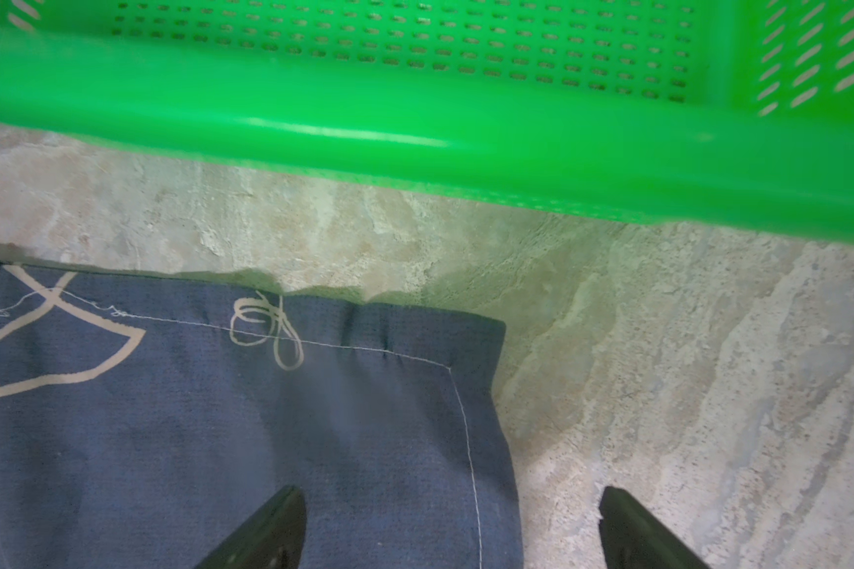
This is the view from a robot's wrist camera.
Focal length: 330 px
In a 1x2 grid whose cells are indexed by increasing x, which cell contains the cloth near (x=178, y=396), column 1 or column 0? Column 0
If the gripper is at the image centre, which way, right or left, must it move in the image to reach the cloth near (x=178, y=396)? Left
